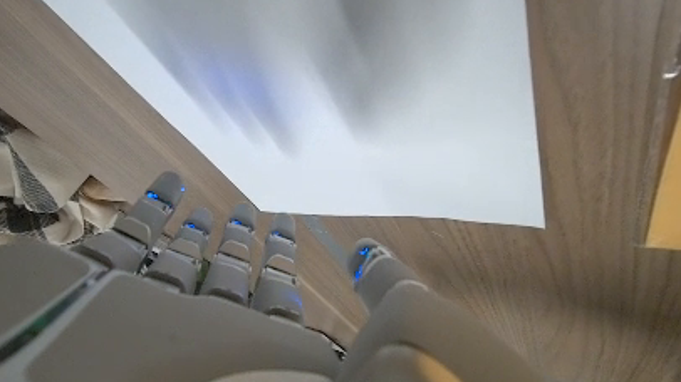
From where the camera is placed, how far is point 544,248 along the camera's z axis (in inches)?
9.63

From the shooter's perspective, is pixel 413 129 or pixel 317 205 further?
pixel 317 205

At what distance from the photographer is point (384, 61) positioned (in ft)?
0.534

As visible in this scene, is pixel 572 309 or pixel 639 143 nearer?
pixel 639 143

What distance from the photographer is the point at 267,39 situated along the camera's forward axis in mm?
170

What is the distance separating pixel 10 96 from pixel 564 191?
0.415 meters

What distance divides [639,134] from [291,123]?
0.504 feet

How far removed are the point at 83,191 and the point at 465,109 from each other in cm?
53.1

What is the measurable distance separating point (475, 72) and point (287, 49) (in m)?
0.080

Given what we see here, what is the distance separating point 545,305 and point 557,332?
55 mm

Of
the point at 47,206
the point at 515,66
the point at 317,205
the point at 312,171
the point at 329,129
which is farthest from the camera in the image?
the point at 47,206

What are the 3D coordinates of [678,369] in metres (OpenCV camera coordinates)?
(0.266, 0.133, 0.330)

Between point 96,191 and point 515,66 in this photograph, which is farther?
point 96,191

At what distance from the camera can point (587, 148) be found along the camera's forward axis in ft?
0.564

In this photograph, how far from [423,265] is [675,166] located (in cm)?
17.8

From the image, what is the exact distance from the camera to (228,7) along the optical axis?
16.1cm

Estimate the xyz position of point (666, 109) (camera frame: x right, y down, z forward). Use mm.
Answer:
(113, -26, 148)

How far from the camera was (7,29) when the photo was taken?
21.9 cm

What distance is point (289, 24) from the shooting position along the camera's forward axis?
0.161m

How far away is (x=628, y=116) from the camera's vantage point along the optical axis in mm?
155

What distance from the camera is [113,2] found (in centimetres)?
17.5

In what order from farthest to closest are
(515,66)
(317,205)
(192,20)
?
(317,205), (192,20), (515,66)

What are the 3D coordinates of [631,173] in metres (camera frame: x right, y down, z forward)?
(0.122, -0.006, 0.177)
